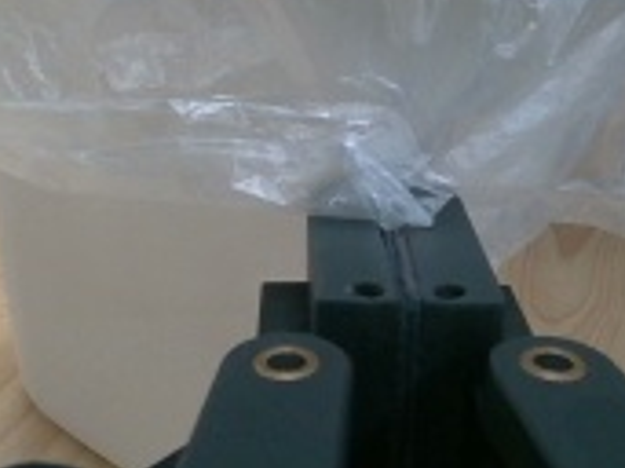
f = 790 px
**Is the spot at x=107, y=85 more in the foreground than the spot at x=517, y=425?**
No

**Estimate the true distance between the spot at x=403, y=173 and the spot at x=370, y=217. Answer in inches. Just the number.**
0.4

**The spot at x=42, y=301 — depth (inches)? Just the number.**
7.1

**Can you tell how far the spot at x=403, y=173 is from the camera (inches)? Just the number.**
4.5

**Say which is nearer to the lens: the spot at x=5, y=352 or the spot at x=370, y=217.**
spot at x=370, y=217

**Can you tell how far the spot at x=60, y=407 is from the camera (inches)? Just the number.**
7.9

